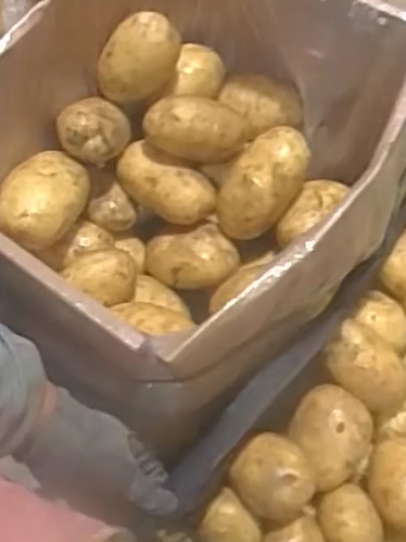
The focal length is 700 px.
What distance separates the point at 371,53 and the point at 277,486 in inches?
17.26

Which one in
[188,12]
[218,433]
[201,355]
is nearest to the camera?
[201,355]

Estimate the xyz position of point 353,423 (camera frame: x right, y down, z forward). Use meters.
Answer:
(0.140, 0.140, 0.689)

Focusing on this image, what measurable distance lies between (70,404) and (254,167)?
0.341m

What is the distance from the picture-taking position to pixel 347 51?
74.5 cm

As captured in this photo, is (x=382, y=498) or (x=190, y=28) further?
(x=190, y=28)

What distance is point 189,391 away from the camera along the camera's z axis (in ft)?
2.056

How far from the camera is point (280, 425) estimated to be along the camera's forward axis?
0.735 m

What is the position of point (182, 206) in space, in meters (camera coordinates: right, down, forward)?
(-0.024, -0.075, 0.811)

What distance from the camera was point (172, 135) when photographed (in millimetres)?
801

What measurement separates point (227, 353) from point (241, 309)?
0.054 metres

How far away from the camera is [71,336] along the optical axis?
0.617 metres

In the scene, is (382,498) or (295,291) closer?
(295,291)

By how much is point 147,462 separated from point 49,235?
0.863 ft

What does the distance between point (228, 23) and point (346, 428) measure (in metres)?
0.496

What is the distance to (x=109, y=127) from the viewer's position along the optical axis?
793 millimetres

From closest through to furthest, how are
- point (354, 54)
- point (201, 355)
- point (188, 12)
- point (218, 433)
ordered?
point (201, 355) < point (218, 433) < point (354, 54) < point (188, 12)

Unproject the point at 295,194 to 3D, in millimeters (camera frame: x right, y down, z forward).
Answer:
(107, -89, 812)

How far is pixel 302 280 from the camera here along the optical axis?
23.58 inches

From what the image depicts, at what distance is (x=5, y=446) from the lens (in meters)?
0.550

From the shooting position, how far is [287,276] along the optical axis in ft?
1.893

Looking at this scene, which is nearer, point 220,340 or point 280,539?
point 220,340

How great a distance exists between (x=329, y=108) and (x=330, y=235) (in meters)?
0.252
